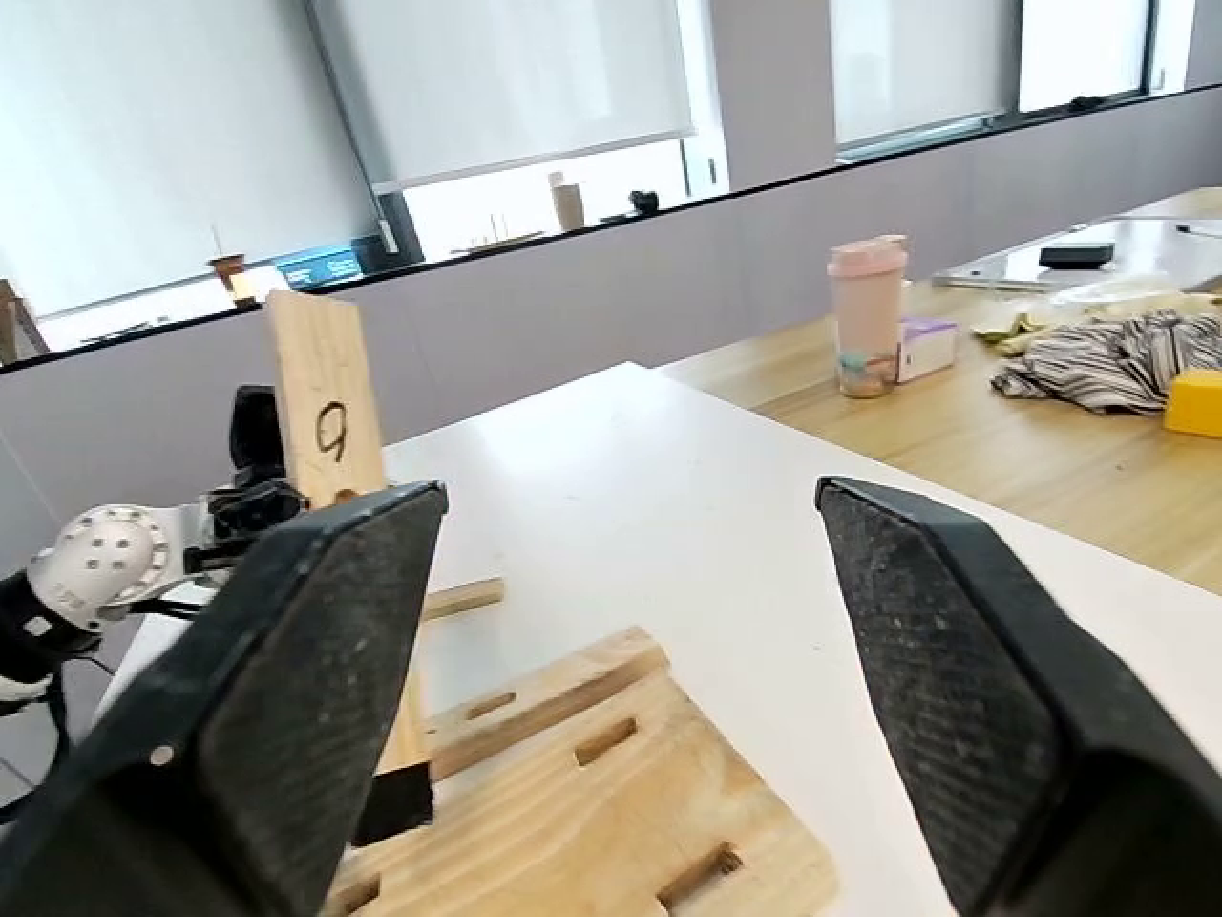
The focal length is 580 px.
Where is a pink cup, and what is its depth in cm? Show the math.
Location: (867, 268)
Opposite edges: (868, 241), (868, 396)
Span in pixels = 396 - 241 = 155 px
Actual span ~ 18.3 cm
Distance = focal length * actual span / span in pixels = 580 * 18.3 / 155 = 68.5 cm
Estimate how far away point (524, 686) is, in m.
0.382
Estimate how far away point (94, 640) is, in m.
0.364
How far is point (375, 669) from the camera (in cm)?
7.5
